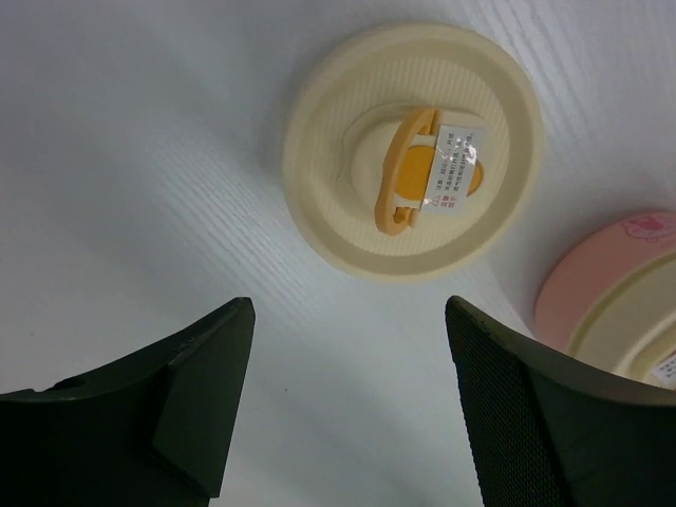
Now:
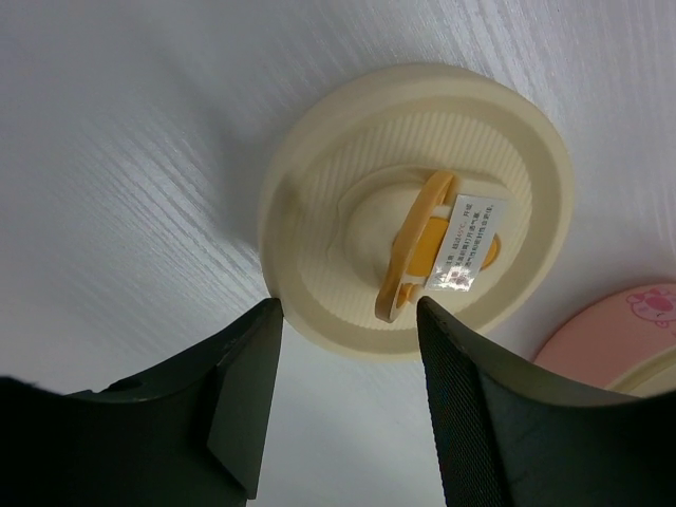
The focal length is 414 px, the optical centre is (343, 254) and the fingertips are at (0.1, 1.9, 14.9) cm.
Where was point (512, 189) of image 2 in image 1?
[490, 121]
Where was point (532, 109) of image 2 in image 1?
[496, 48]
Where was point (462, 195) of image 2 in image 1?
[444, 126]
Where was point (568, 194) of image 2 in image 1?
[538, 123]
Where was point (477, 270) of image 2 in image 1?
[466, 194]
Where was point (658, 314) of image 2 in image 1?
[649, 232]
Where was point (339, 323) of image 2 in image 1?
[352, 248]
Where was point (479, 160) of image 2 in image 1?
[458, 96]
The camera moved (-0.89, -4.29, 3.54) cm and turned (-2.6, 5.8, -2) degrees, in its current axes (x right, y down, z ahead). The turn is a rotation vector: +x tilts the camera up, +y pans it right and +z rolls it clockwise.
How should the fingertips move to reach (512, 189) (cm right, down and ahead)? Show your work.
In image 1: (490, 121)
Lens distortion: small
Without the rotation = (490, 121) rotated by (2.6, -5.8, 2) degrees = (451, 109)
Disparity in y = 109 - 189 = -80 px
Pixels from centre = 109 - 254 = -145 px
Depth = (focal length * move down - pixels from centre * move ahead) / disparity = (414 * (-4.29) - (-145) * 3.54) / (-80) = (-1776.06 - (-513.3)) / (-80) = -1262.76 / (-80) = 15.8 cm
Right of the camera = (x - centre x) * depth / focal length = (512 - 343) * 15.8 / 414 = 6.4 cm
Down from the camera = (y - centre y) * depth / focal length = (189 - 254) * 15.8 / 414 = -2.5 cm
Offset = (right, down, depth) - fingertips = (6.4, -2.5, 15.8) - (0.1, 1.9, 14.9) = (6.3, -4.4, 0.9) cm
Would closing now pinch that exact spot? no
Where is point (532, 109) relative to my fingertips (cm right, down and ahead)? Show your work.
In image 1: (496, 48)
Lens distortion: small
Without the rotation = (496, 48) rotated by (2.6, -5.8, 2) degrees = (460, 36)
Disparity in y = 36 - 109 = -73 px
Pixels from centre = 36 - 254 = -218 px
Depth = (focal length * move down - pixels from centre * move ahead) / disparity = (414 * (-4.29) - (-218) * 3.54) / (-73) = (-1776.06 - (-771.72)) / (-73) = -1004.34 / (-73) = 13.8 cm
Right of the camera = (x - centre x) * depth / focal length = (532 - 343) * 13.8 / 414 = 6.3 cm
Down from the camera = (y - centre y) * depth / focal length = (109 - 254) * 13.8 / 414 = -4.8 cm
Offset = (right, down, depth) - fingertips = (6.3, -4.8, 13.8) - (0.1, 1.9, 14.9) = (6.2, -6.7, -1.1) cm
Would closing now pinch that exact spot? no
